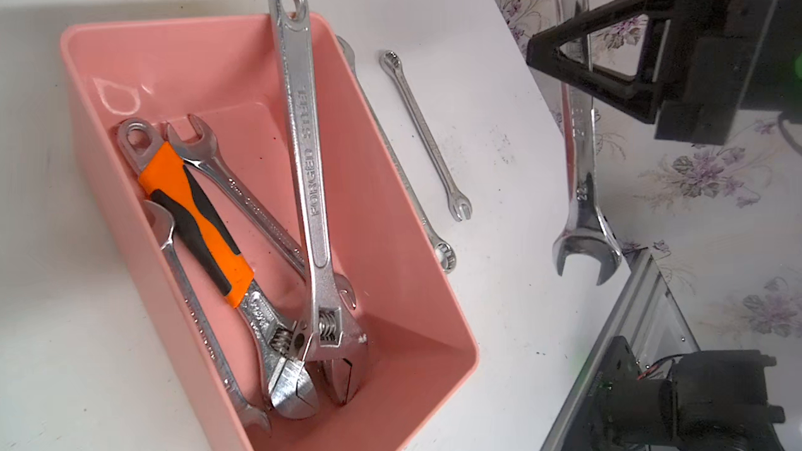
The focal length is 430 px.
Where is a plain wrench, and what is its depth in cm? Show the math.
Pixel: (389, 60)
Endpoints: (385, 50), (466, 219)
Apparent size = sqrt((466 - 385)**2 + (219 - 50)**2) = 187 px
Physical size ~ 18.1 cm
Depth = focal length * physical size / apparent size = 430 * 18.1 / 187 = 41.6 cm
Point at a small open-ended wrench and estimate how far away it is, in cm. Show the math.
Pixel: (255, 413)
Endpoints: (149, 201), (256, 425)
Apparent size = sqrt((256 - 149)**2 + (425 - 201)**2) = 248 px
Physical size ~ 13.8 cm
Depth = focal length * physical size / apparent size = 430 * 13.8 / 248 = 23.9 cm
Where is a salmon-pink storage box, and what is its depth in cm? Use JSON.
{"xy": [154, 71], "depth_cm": 23.5}
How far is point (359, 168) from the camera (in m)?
0.288
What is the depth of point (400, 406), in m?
0.254
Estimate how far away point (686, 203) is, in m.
0.628
